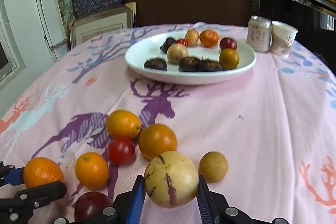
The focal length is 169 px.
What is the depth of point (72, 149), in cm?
19.6
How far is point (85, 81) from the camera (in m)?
0.315
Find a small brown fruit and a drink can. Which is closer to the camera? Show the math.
Small brown fruit: at (213, 166), depth ≈ 14.2 cm
Drink can: at (258, 35), depth ≈ 32.0 cm
Depths: 14.2 < 32.0
Closer to the camera: small brown fruit
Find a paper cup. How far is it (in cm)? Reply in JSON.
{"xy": [283, 36], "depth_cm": 28.8}
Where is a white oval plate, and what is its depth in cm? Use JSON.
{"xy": [189, 77], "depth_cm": 22.0}
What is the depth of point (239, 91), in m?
0.241
